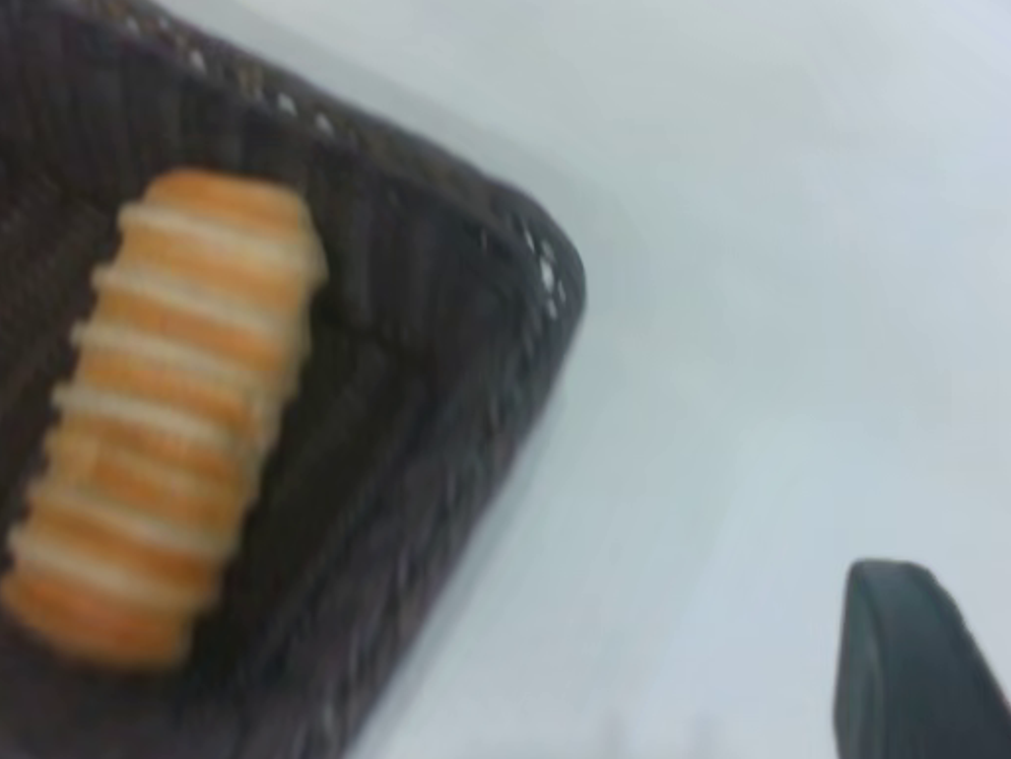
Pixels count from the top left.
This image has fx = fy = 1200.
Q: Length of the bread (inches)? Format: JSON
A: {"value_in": 5.4}
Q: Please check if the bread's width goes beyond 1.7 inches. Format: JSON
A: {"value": true}
